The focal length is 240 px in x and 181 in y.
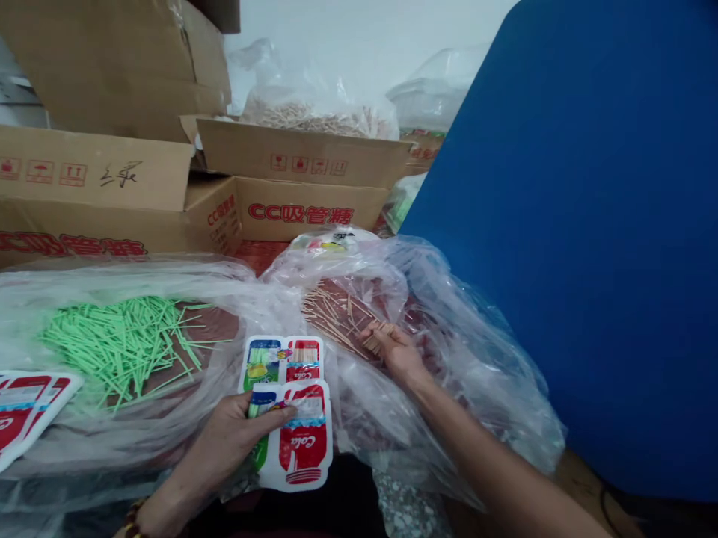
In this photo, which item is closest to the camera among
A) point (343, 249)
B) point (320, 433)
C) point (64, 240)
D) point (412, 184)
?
point (320, 433)

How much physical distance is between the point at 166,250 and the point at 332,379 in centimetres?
41.3

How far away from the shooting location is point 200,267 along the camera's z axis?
38.5 cm

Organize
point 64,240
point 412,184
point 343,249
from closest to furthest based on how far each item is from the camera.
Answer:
point 64,240, point 343,249, point 412,184

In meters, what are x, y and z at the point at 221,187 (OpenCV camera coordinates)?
(-0.292, -0.235, 0.459)

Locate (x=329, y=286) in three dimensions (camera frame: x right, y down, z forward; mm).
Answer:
(-76, 60, 600)

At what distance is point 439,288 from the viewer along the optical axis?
1.540 feet

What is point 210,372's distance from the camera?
0.33m

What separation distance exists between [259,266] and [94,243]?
1.136 ft

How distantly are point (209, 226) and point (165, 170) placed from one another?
0.14 metres

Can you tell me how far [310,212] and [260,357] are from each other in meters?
0.51

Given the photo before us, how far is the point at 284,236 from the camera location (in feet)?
2.44

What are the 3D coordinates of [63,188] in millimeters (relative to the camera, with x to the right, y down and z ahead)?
(-441, -164, 273)

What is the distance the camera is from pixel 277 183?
56.3 cm

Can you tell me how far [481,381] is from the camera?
0.40 meters

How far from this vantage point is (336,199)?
25.56 inches

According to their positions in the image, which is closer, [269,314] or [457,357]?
[269,314]

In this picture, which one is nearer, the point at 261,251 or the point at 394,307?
the point at 394,307

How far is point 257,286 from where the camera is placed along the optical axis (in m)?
0.39

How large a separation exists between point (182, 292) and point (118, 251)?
0.19m

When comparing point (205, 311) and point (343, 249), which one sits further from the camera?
point (343, 249)

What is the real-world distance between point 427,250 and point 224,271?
0.41 metres

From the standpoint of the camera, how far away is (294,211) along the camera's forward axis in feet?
2.12
